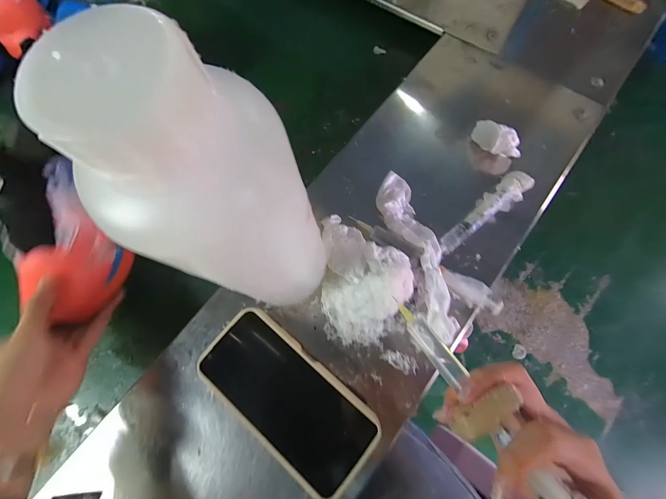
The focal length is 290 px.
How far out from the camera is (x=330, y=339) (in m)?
0.30

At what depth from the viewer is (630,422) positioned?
0.98 metres

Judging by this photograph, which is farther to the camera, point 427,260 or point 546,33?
point 546,33

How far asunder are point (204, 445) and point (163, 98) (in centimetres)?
30.6

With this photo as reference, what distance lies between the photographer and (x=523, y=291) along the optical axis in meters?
1.03

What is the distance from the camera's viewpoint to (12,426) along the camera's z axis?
0.714 feet

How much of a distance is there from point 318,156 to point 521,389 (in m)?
0.34

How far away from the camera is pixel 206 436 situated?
278 mm

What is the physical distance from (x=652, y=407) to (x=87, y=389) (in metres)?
1.49

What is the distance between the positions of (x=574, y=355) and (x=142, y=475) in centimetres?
121.2

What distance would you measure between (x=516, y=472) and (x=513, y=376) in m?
0.05

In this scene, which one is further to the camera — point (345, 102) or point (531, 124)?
point (345, 102)

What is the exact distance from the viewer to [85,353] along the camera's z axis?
288 millimetres

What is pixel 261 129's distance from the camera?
13.7 centimetres

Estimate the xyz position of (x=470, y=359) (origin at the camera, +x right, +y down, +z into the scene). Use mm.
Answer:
(468, 373, 967)

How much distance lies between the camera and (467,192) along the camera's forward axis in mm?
342

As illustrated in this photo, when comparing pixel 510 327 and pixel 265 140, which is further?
pixel 510 327

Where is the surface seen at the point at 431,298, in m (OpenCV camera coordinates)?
(0.096, 0.048, 0.279)

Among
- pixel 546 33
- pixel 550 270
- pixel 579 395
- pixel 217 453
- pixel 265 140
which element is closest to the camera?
pixel 265 140

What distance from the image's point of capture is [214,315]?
315 mm

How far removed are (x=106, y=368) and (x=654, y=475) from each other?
1680 millimetres

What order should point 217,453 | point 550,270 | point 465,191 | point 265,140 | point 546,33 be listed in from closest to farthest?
point 265,140, point 217,453, point 465,191, point 546,33, point 550,270

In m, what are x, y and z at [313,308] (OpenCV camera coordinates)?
(-0.021, 0.064, 0.307)
